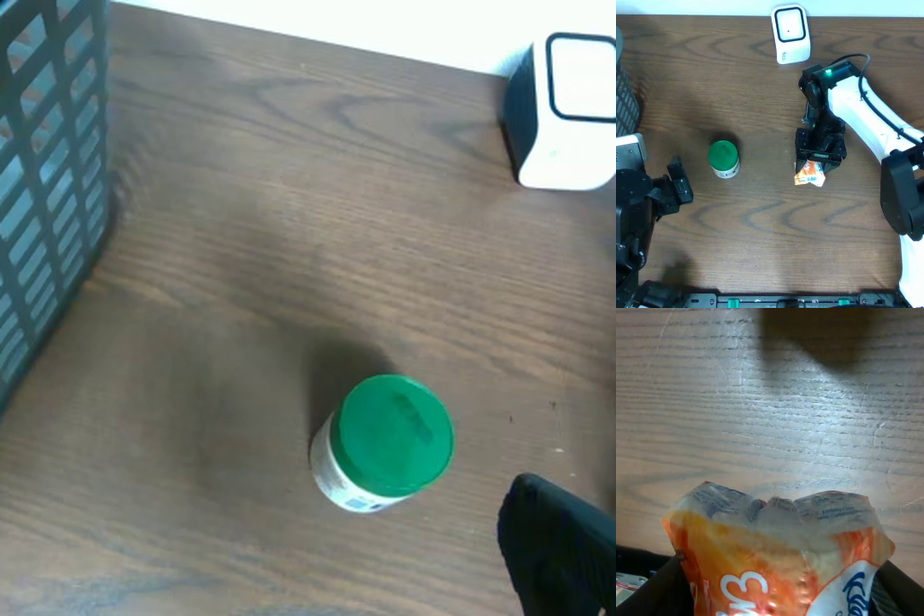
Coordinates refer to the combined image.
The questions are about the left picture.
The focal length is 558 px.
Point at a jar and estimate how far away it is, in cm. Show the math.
Location: (386, 440)
Endpoints: (339, 405), (423, 489)
Apparent span = sqrt((423 - 339)**2 + (489 - 405)**2) = 119 px
Actual span ~ 6.2 cm
Depth = focal length * actual span / apparent span = 558 * 6.2 / 119 = 29.1 cm
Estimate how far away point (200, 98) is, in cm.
54.0
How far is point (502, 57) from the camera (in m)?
0.570
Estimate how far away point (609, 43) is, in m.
0.487
